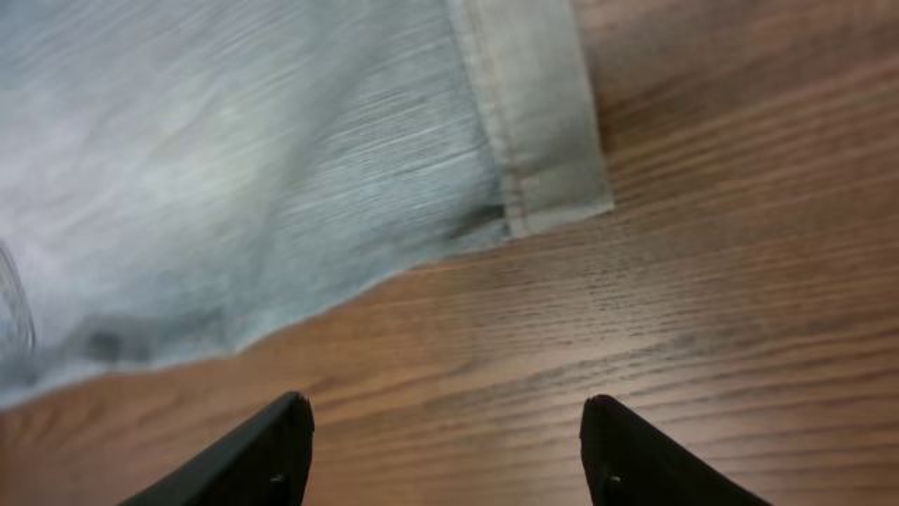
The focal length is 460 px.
Prompt: Looking at the image, does the denim sit to the right of the end effector?
a. Yes
b. No
Response: b

Prompt: What distance along the pointing axis separates the jaws from the denim?
a. 80.0 centimetres
b. 22.3 centimetres
c. 11.7 centimetres
d. 42.2 centimetres
Response: c

